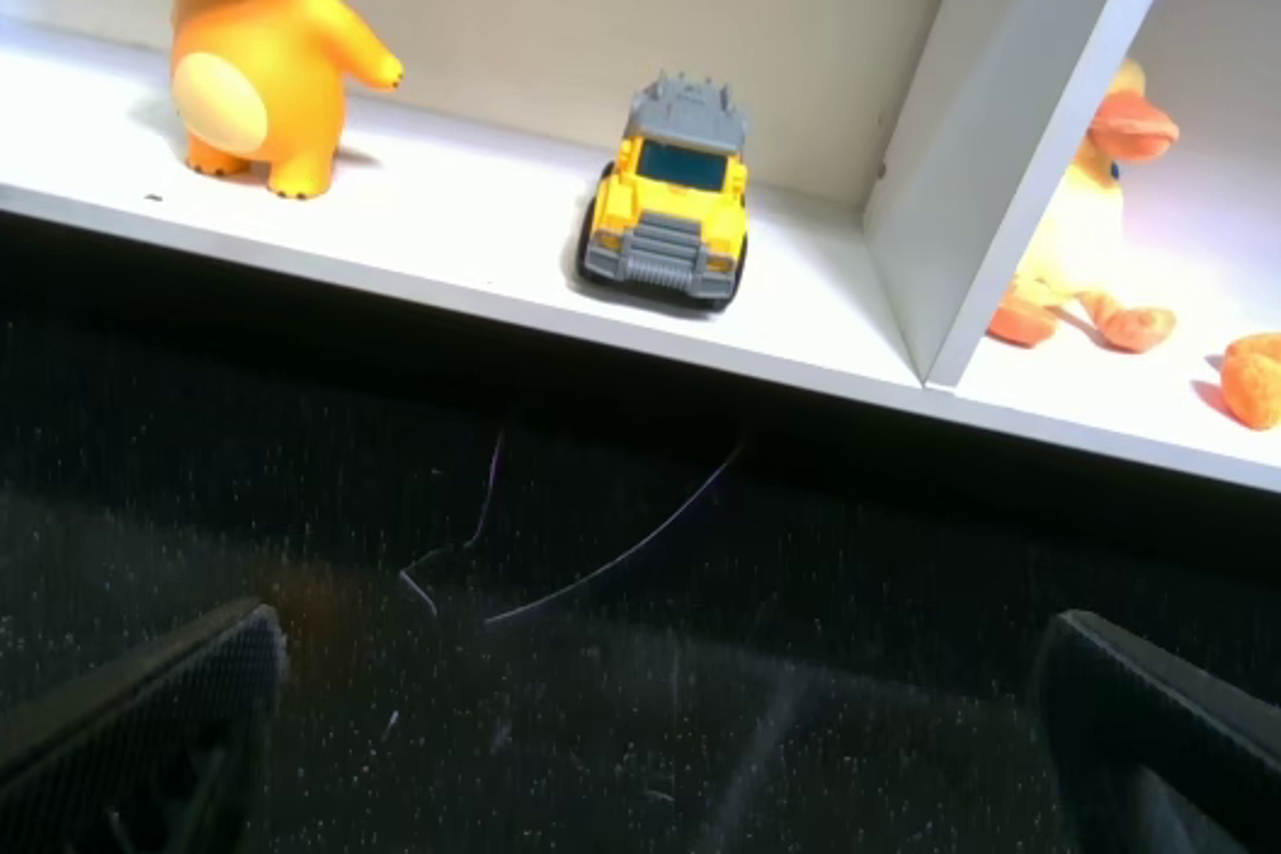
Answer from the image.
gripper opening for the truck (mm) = 52
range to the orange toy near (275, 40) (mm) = 287
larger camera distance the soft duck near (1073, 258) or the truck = soft duck
